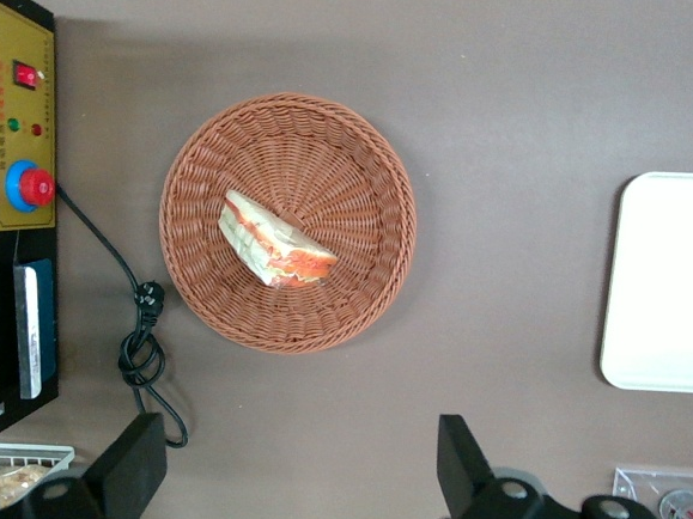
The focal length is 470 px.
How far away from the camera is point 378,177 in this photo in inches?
21.19

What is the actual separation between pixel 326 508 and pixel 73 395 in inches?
14.95

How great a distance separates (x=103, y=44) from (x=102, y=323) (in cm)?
35.0

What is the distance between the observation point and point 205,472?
626 millimetres

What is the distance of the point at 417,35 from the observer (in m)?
0.548

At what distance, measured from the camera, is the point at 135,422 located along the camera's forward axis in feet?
0.446

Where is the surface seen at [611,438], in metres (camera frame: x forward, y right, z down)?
(0.594, 0.341, 0.231)

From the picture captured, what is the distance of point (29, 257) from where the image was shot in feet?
1.756

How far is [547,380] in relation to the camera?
0.588m

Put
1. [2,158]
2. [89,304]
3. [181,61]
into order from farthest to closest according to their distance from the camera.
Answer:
[89,304] → [181,61] → [2,158]

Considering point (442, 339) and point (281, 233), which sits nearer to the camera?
point (281, 233)

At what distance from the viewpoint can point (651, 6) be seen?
533 mm

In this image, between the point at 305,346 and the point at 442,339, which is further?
the point at 442,339

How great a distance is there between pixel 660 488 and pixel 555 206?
0.396m

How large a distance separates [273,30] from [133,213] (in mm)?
284

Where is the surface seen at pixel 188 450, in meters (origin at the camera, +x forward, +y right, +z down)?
(0.623, -0.216, 0.262)

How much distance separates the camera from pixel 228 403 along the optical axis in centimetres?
61.2

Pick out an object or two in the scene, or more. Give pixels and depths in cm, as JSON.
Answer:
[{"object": "cream rectangular tray", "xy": [673, 279], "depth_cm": 56.3}, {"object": "sandwich", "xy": [274, 246], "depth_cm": 46.6}, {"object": "round reddish-brown basket", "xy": [336, 159], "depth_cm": 55.4}]
